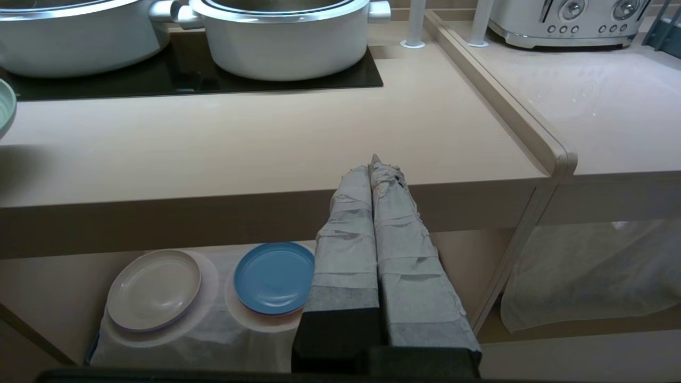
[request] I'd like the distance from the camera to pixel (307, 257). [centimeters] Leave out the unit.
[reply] 81.3
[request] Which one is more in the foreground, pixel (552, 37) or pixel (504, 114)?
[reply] pixel (504, 114)
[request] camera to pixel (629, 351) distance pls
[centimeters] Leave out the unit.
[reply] 82.1
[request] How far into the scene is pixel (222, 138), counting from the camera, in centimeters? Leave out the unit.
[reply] 47.6
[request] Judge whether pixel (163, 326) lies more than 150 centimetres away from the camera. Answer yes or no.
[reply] No
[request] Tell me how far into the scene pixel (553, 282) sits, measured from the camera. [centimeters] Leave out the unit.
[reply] 74.9
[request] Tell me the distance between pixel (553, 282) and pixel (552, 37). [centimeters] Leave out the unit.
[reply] 52.7
